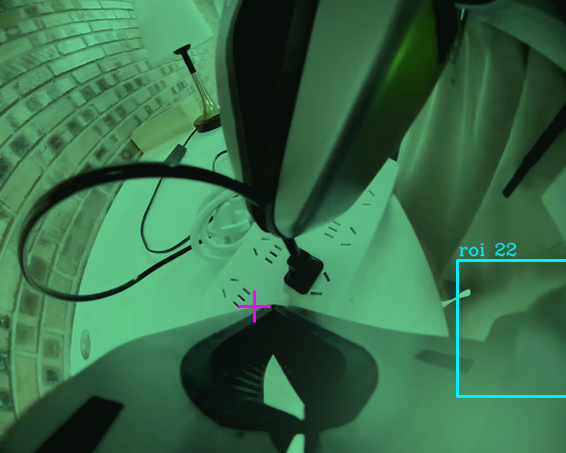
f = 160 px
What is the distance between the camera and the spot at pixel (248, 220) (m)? 0.155 meters
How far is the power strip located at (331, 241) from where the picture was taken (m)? 0.121 meters
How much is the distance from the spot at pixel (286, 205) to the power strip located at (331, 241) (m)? 0.083 meters
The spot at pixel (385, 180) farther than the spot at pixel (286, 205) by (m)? 0.089 meters
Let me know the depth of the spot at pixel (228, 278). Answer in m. 0.121 meters
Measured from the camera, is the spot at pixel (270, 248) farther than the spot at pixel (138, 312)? No
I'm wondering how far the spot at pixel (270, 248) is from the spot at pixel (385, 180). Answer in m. 0.123 meters
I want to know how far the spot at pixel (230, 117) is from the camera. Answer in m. 0.063 meters
